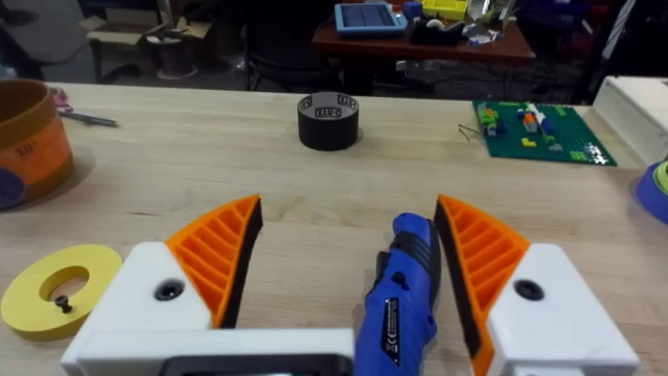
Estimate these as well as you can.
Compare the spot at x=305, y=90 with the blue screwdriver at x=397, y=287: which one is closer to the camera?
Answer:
the blue screwdriver at x=397, y=287
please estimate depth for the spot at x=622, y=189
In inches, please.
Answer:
roughly 18.3 inches
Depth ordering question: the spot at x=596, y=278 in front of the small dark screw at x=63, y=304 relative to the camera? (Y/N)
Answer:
N
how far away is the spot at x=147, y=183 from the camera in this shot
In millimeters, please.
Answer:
roughly 456 millimeters
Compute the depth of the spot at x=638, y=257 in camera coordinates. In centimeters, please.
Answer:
roughly 37.9 centimeters
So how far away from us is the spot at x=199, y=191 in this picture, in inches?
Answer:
roughly 17.6 inches
